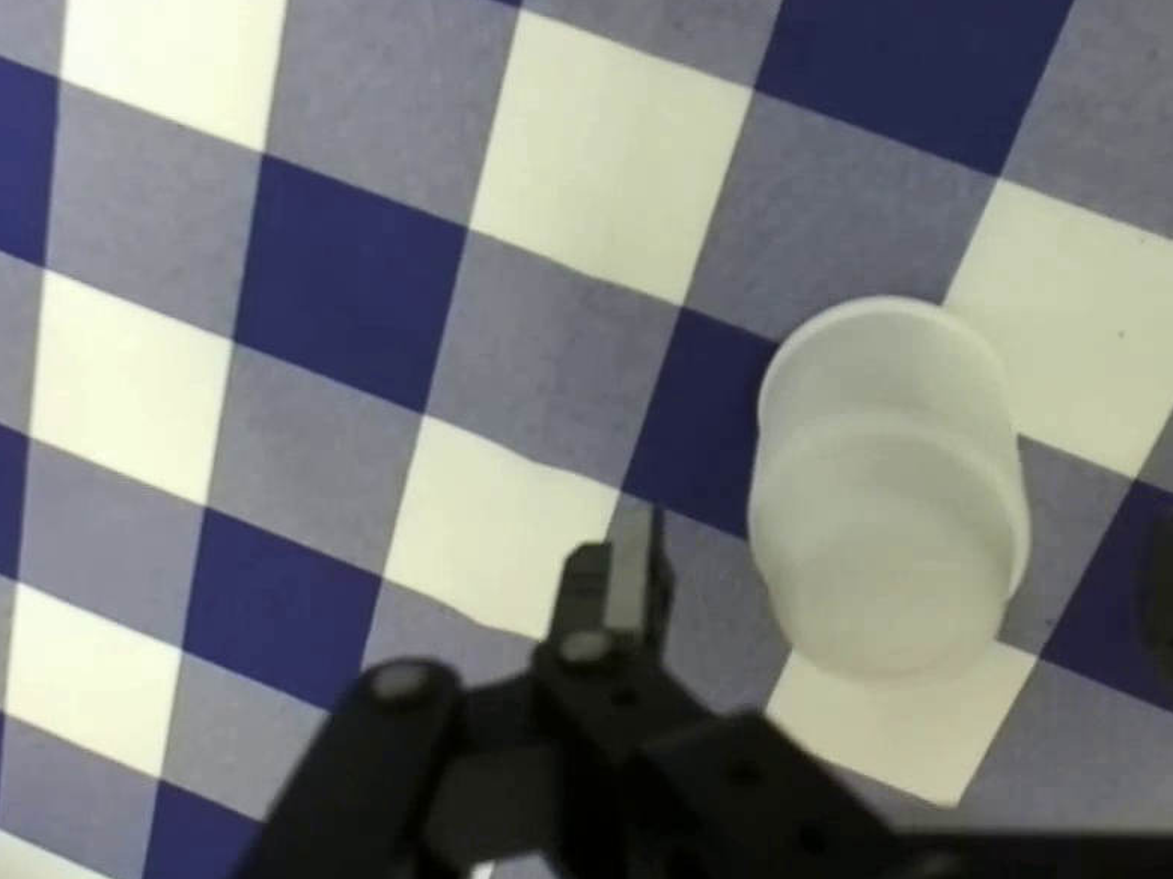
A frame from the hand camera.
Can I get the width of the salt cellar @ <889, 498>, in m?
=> 0.037
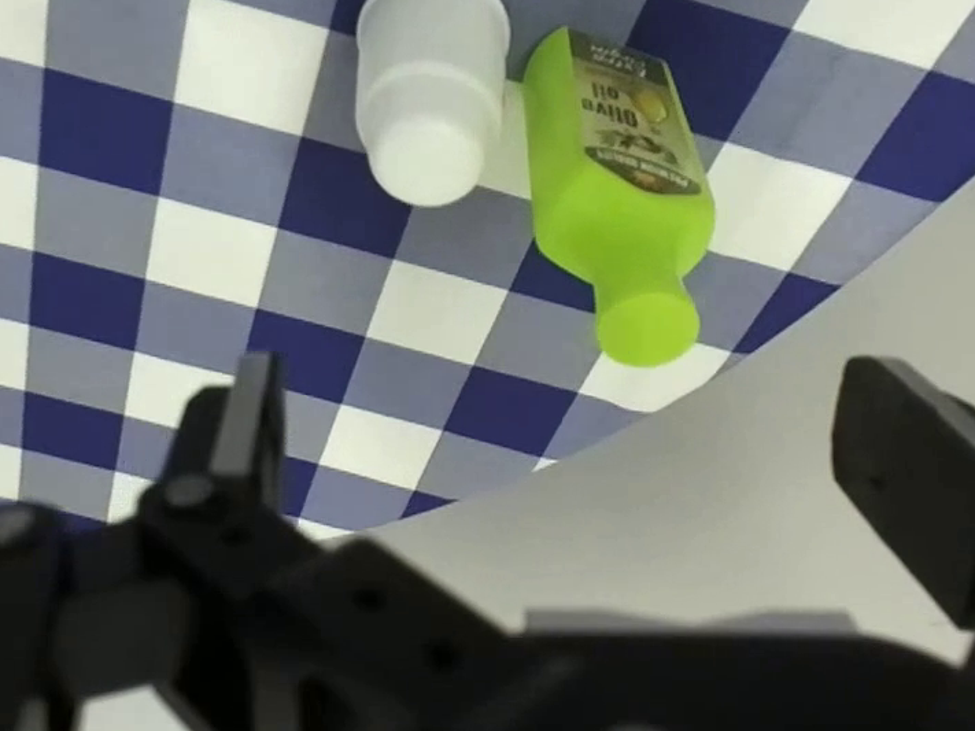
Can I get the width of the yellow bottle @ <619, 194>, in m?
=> 0.040
